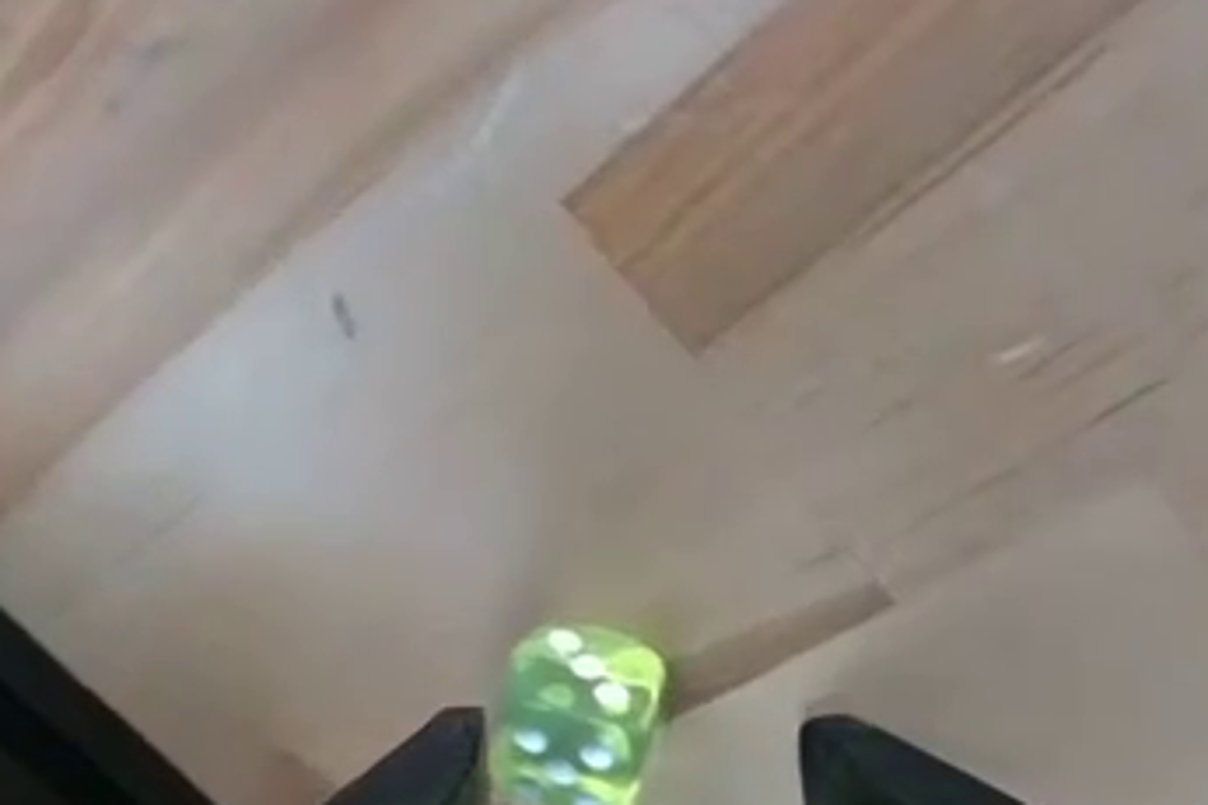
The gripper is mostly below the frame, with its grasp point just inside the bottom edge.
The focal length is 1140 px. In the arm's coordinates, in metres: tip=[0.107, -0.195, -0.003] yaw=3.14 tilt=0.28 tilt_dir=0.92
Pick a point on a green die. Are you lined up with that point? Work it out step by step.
Green die: pixel (579, 726)
Spot straight below the gripper: (647, 769)
Offset right in the picture ≈ -0.006 m
Offset up in the picture ≈ 0.007 m
Picture right, in the arm's axes = (cos(yaw), sin(yaw)) = (cos(3.14), sin(3.14)) = (-1.000, 0.002)
Picture up, in the arm's axes = (-sin(yaw), cos(yaw)) = (-0.002, -1.000)
Move = offset right × picture right + offset up × picture up = -0.006 × (-1.000, 0.002) + 0.007 × (-0.002, -1.000) = (0.006, -0.007) m
Target = tip + move = (0.107, -0.195) + (0.006, -0.007) = (0.113, -0.202) m
Distance to move = √(0.006² + (-0.007)²) = 0.009 m
Lined up (within 0.02 m)? 0.009 < 0.02, so yes
